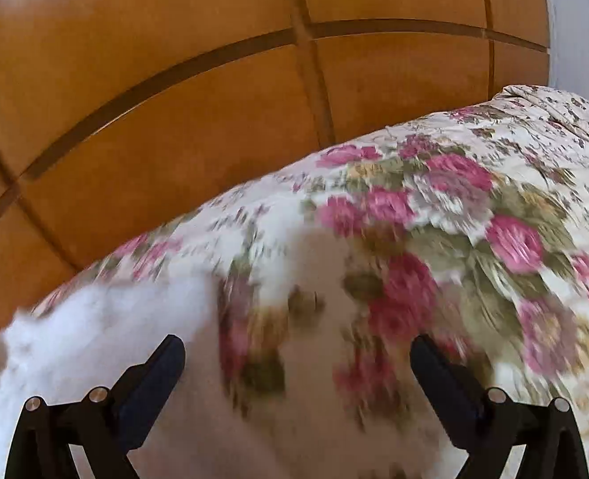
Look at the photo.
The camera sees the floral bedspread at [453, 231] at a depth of 17.1 cm.
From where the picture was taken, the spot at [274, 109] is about 29.7 cm away.
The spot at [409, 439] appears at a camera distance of 9.0 cm.
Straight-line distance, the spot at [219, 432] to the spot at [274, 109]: 31.3 cm.
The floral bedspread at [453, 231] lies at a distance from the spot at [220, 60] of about 27.4 cm.
